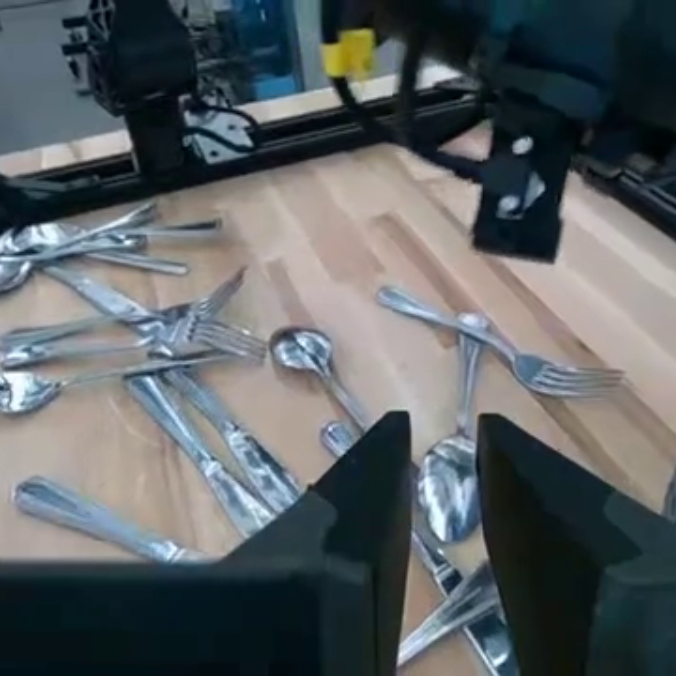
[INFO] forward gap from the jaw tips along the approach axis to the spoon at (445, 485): 19 cm
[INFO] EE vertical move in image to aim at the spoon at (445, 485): Down
